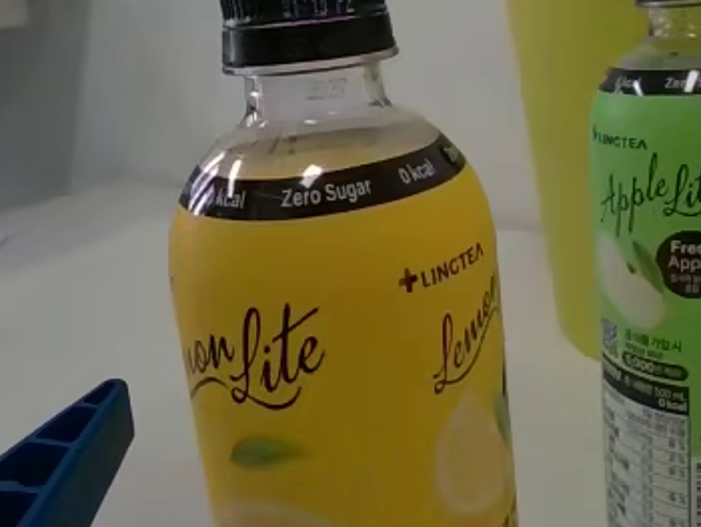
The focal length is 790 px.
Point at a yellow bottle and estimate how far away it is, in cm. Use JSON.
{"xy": [339, 309], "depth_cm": 12.5}
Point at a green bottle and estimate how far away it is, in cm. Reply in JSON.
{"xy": [699, 161], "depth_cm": 20.6}
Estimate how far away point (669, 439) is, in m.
0.229
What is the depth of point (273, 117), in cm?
13.6
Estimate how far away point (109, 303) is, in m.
0.557
